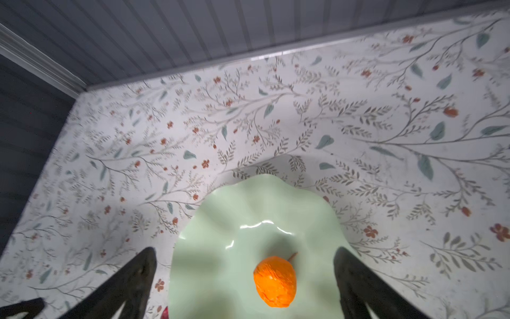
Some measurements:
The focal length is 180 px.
Question: What is the depth gap between the gripper fingertips and the small orange @ (273, 273), along the approach direction only?
[A] 6.2 centimetres
[B] 1.9 centimetres
[C] 3.5 centimetres
Answer: [A]

Question: To aim straight at the small orange @ (273, 273), how far up or down in the gripper's frame should the gripper travel?
[A] down 11.4 centimetres
[B] up 11.4 centimetres
Answer: [A]

Question: What's the horizontal offset of the small orange @ (273, 273) from the tool tip in this view?
[A] left 3.3 centimetres
[B] right 3.3 centimetres
Answer: [B]

